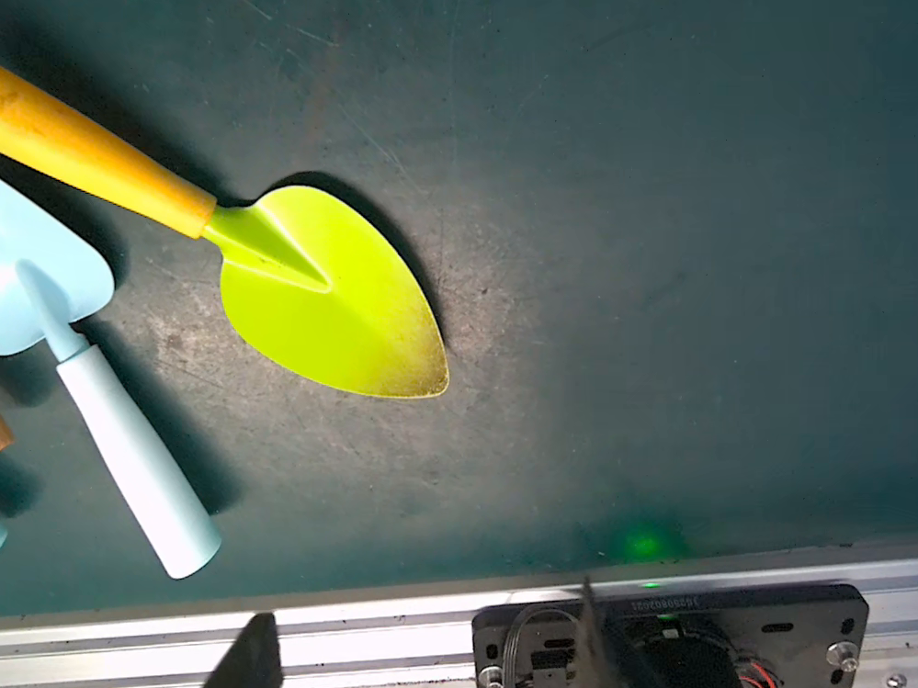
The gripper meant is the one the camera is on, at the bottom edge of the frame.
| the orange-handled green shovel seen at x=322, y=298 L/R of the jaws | left |
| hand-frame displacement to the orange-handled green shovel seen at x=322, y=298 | left: 45 mm, down: 23 mm and forward: 168 mm |
